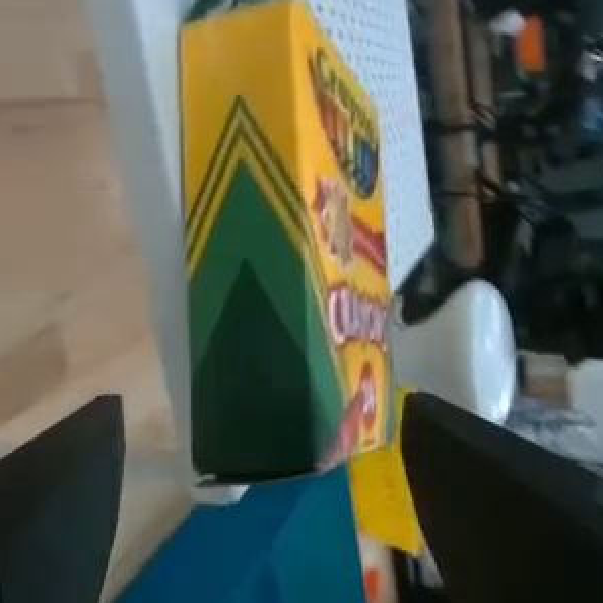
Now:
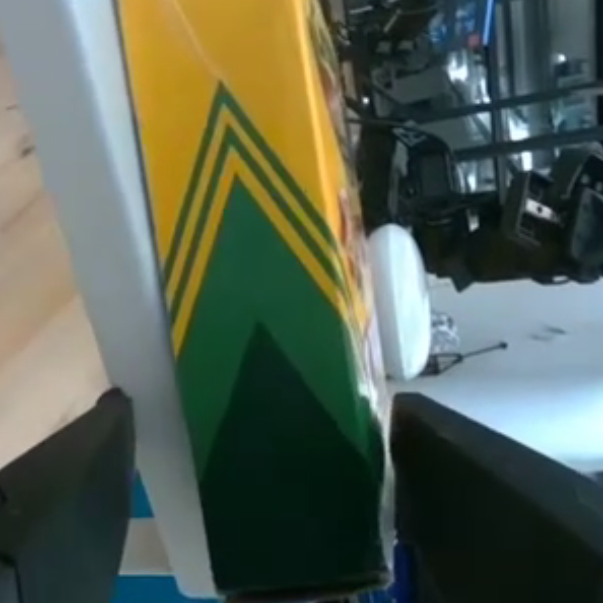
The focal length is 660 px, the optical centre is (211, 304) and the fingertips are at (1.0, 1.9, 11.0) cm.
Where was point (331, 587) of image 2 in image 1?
[282, 474]
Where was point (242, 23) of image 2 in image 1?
[257, 56]
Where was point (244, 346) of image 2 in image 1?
[235, 276]
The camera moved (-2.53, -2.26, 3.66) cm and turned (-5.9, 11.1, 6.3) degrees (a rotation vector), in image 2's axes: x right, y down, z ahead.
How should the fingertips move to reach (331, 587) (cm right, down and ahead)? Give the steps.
In image 1: (282, 474)
Lens distortion: small
With the camera's turn undone = (282, 474) rotated by (5.9, -11.1, -6.3) degrees = (168, 401)
Parallax in y = 401 - 587 = -186 px
Pixels from centre = 401 - 304 = 97 px
Depth = (focal length * move down - pixels from centre * move ahead) / parallax = (660 * (-2.26) - 97 * 3.66) / (-186) = (-1491.6 - 355.02) / (-186) = -1846.62 / (-186) = 9.9 cm
Right of the camera = (x - centre x) * depth / focal length = (331 - 211) * 9.9 / 660 = 1.8 cm
Down from the camera = (y - centre y) * depth / focal length = (587 - 304) * 9.9 / 660 = 4.2 cm
Offset = (right, down, depth) - fingertips = (1.8, 4.2, 9.9) - (1.0, 1.9, 11.0) = (0.8, 2.3, -1.1) cm
Is that point where the fingertips would close? no
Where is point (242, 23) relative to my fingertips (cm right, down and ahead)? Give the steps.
In image 1: (257, 56)
Lens distortion: small
With the camera's turn undone = (257, 56) rotated by (5.9, -11.1, -6.3) degrees = (95, -24)
Parallax in x = 95 - 242 = -147 px
Pixels from centre = 95 - 211 = -116 px
Depth = (focal length * move right - pixels from centre * move ahead) / parallax = (660 * (-2.53) - (-116) * 3.66) / (-147) = (-1669.8 - (-424.56)) / (-147) = -1245.24 / (-147) = 8.5 cm
Right of the camera = (x - centre x) * depth / focal length = (242 - 211) * 8.5 / 660 = 0.4 cm
Down from the camera = (y - centre y) * depth / focal length = (23 - 304) * 8.5 / 660 = -3.6 cm
Offset = (right, down, depth) - fingertips = (0.4, -3.6, 8.5) - (1.0, 1.9, 11.0) = (-0.6, -5.5, -2.5) cm
Is that point where the fingertips would close? no
